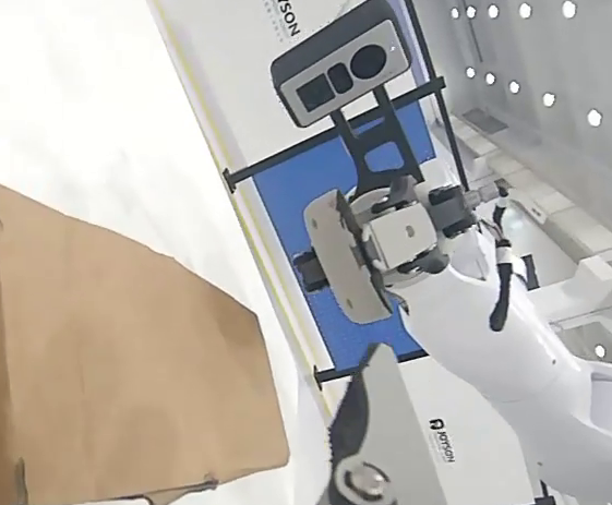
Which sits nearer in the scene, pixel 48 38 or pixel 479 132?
pixel 48 38

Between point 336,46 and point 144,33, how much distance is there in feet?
1.026

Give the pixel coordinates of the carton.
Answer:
[93, 374]

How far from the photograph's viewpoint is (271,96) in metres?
2.922

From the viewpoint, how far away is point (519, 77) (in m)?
6.533

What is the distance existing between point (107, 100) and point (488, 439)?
3682 mm

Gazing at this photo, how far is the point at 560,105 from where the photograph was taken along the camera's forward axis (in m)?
6.612

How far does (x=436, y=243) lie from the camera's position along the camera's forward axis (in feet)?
0.913

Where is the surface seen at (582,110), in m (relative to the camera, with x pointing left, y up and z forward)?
(-2.739, 1.408, 6.553)

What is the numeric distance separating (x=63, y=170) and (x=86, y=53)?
135 mm

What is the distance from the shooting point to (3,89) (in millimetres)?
257

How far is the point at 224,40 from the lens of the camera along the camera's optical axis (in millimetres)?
2832

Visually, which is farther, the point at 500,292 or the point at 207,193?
the point at 207,193

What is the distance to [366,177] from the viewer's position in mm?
369

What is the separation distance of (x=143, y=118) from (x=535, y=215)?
6523 mm

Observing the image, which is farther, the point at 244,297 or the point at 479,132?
the point at 479,132

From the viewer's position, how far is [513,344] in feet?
1.397

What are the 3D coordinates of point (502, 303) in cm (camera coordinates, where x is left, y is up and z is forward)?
(-11.9, -3.4, 37.1)
